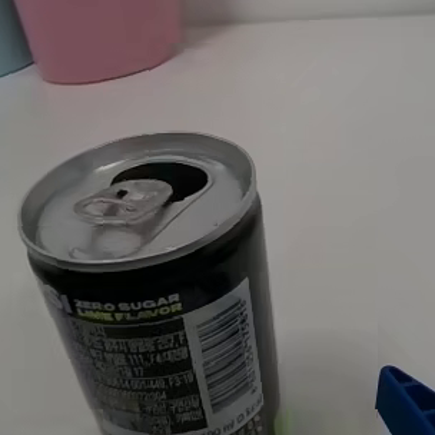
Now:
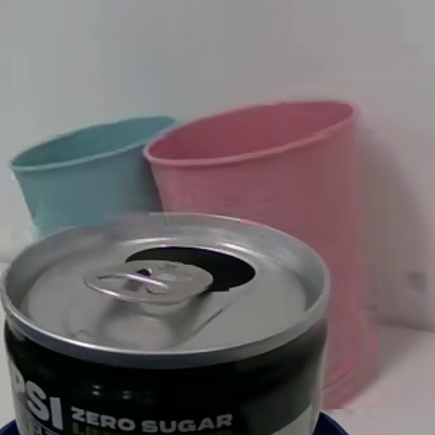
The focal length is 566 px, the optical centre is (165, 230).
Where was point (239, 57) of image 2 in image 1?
out of view
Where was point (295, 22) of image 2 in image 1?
out of view
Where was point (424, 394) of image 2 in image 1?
[219, 53]
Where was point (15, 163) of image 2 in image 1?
out of view
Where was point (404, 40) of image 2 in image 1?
out of view
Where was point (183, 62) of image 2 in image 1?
out of view
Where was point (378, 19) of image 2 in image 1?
out of view
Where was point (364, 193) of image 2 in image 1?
out of view
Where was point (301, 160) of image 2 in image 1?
out of view
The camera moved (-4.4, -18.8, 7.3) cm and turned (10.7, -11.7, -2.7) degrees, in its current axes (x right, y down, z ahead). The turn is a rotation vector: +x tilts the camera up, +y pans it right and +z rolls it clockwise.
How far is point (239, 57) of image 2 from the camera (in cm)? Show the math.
Same point in image 1: out of view, so can't triangulate
Estimated depth ≈ 50.7 cm
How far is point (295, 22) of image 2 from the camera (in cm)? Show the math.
Same point in image 1: out of view, so can't triangulate
Estimated depth ≈ 46.3 cm
